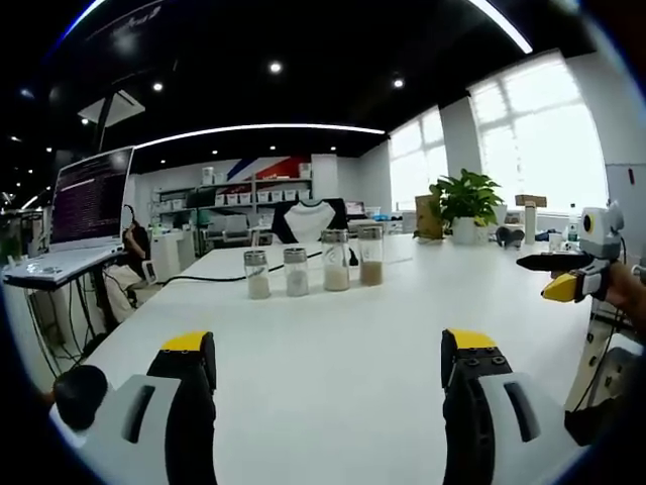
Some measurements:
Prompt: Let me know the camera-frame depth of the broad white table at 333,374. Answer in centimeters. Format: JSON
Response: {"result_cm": 18.3}

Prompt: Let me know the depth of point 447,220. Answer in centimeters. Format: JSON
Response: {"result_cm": 91.5}

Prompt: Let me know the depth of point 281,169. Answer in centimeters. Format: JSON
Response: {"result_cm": 516.6}

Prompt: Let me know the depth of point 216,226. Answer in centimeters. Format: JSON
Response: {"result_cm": 445.4}

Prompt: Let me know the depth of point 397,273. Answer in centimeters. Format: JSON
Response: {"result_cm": 51.9}

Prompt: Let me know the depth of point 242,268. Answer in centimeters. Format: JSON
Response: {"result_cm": 62.4}

